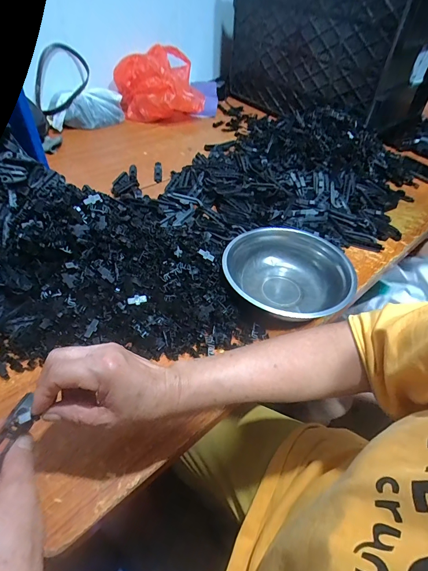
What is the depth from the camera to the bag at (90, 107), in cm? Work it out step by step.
Opposite edges: (47, 119), (122, 109)
Actual size parallel to the image plane: about 22.3 cm
Apparent size = sqrt((122 - 47)^2 + (119 - 109)^2) = 76 px
Focal length: about 330 px
Distance from the camera = focal length * actual size / apparent size = 330 * 22.3 / 76 = 96.8 cm
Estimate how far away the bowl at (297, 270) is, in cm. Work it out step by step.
Opposite edges: (229, 242), (350, 302)
Actual size parallel to the image plane: about 21.8 cm
Apparent size = sqrt((350 - 229)^2 + (302 - 242)^2) = 135 px
Distance from the camera = focal length * actual size / apparent size = 330 * 21.8 / 135 = 53.3 cm
